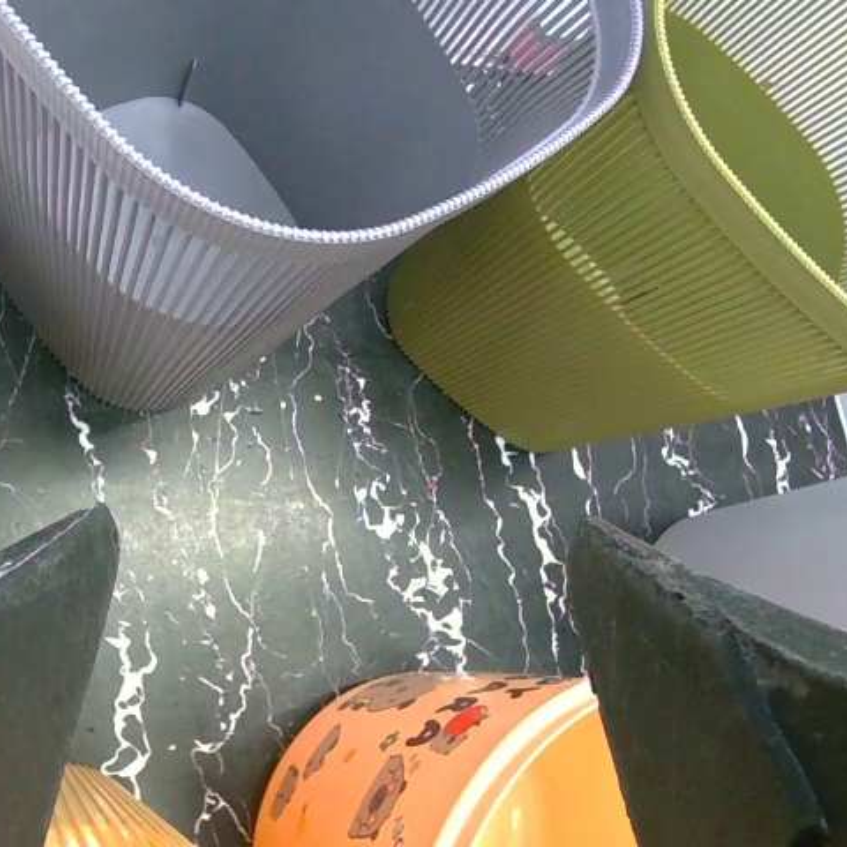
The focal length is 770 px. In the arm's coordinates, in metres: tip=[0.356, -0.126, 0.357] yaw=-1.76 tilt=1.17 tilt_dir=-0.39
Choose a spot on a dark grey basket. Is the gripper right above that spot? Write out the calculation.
Dark grey basket: at (143, 265)
Where the gripper would land: (103, 592)
Offset right in the image: about -0.026 m (as if seen from straight overhead; perspective puts the point's pixel right of the landing spot)
Offset up in the image: about 0.102 m
Image right, in the arm's axes = (cos(yaw), sin(yaw)) = (cos(-1.76), sin(-1.76)) = (-0.188, -0.982)
Image up, in the arm's axes = (-sin(yaw), cos(yaw)) = (0.982, -0.188)
Move = offset right * image right + offset up * image up = -0.026 * (-0.188, -0.982) + 0.102 * (0.982, -0.188) = (0.105, 0.006) m
New position = tip + move = (0.356, -0.126) + (0.105, 0.006) = (0.461, -0.120) m
Distance to move = sqrt(0.105^2 + 0.006^2) = 0.105 m
Lined up (within 0.02 m)? 0.105 >= 0.02, so no
